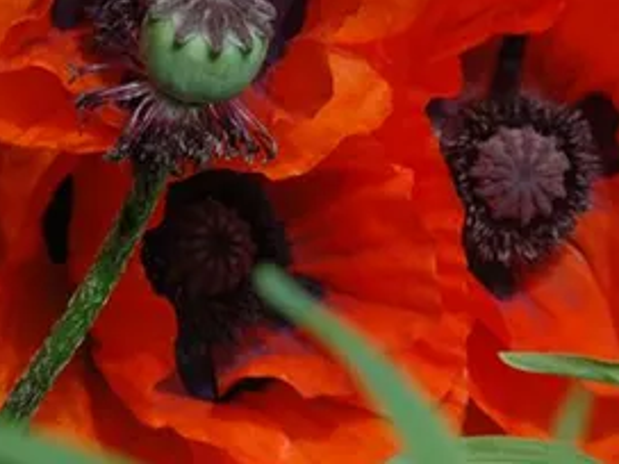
the hairy green stem at (87, 299) depth from viewpoint ... 745 mm
the hairy green stem at (87, 299) width, estimated ... 7 mm
true distance the green seed pod at (199, 62) to the hairy green stem at (87, 299) ... 59 mm
range to the green seed pod at (199, 62) ... 723 mm
